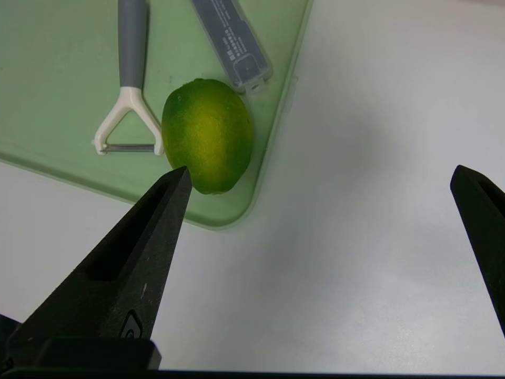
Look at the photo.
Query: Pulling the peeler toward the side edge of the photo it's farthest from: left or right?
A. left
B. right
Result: B. right
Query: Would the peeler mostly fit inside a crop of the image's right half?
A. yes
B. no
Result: B. no
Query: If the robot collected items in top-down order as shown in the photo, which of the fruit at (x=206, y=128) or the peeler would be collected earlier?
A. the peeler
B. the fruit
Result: A. the peeler
